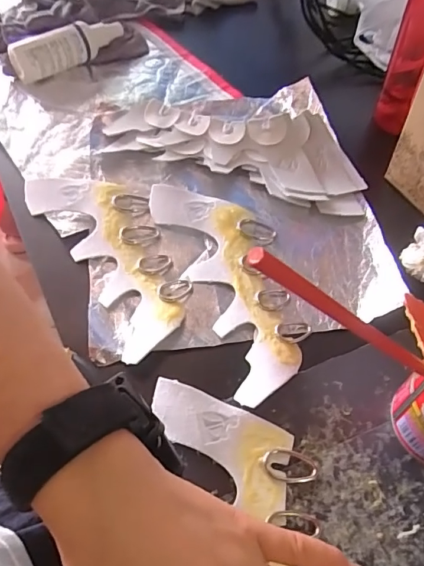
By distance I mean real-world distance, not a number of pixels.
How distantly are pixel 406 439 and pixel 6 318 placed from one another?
24.1 centimetres

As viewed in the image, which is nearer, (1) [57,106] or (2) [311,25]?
(1) [57,106]

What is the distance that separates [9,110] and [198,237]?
27.3 centimetres

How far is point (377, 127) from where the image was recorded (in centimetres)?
51.4

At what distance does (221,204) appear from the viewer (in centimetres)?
41.1

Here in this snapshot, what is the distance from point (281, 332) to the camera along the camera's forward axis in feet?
1.105

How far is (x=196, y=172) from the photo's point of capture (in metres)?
0.450

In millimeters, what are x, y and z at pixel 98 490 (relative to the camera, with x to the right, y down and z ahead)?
(-48, 86, 187)

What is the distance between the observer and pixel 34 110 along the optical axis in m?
0.522

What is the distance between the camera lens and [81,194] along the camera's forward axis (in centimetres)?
42.0

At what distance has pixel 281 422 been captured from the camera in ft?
0.970

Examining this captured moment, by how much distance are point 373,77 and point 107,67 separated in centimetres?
30.8

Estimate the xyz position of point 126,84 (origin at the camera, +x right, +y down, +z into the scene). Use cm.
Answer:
(-9.7, -22.1, 54.7)

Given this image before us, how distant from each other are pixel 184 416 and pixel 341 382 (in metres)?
0.112

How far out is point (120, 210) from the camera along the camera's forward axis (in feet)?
1.359

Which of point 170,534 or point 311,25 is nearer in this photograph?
point 170,534

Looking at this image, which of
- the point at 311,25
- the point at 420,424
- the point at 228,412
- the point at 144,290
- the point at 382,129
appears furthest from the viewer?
the point at 311,25

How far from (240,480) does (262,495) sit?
16 mm

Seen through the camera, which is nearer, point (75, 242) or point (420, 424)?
point (420, 424)

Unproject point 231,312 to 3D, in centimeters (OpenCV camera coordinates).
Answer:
(1.5, 2.3, 34.7)

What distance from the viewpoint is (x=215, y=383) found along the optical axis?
1.051ft

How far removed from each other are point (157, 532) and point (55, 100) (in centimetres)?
48.3

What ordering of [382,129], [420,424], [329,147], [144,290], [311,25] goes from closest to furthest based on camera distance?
[420,424] < [144,290] < [329,147] < [382,129] < [311,25]
